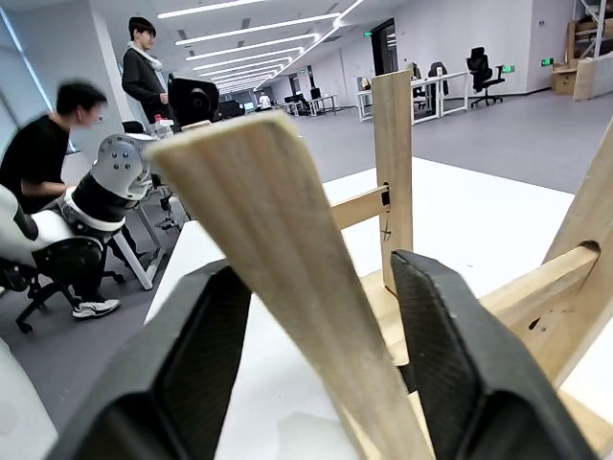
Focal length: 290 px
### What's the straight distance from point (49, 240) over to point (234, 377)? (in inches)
My estimate is 14.6 inches.

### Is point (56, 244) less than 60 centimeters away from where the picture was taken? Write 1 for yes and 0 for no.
1

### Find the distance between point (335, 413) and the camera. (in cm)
About 24.4 centimeters from the camera.

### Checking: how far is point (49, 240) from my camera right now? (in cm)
Estimated at 32.8 centimeters.

